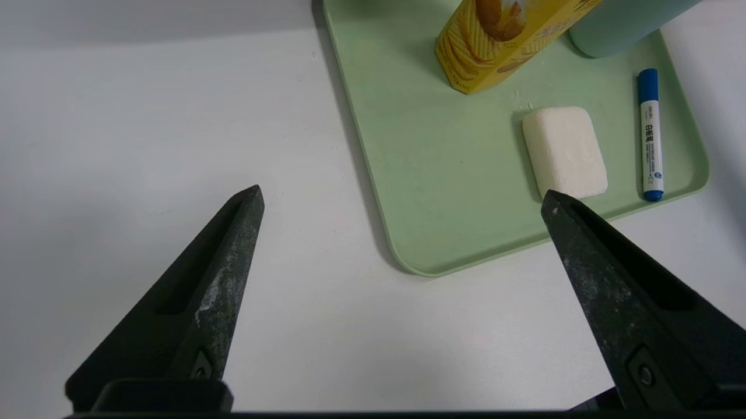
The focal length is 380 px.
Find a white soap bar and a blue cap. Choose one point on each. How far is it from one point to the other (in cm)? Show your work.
White soap bar: pixel (558, 127), depth ~ 32.8 cm
Blue cap: pixel (648, 74), depth ~ 39.5 cm
Gap across the image ~ 15.0 cm
Depth gap = 39.5 - 32.8 = 6.7 cm
Straight-line distance = sqrt(gap across the image**2 + depth gap**2) = sqrt(15.0**2 + 6.7**2) = 16.4 cm
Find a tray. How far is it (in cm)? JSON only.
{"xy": [441, 135], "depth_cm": 32.4}
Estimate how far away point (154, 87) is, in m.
0.267
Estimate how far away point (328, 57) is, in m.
0.310
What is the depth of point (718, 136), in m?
0.431
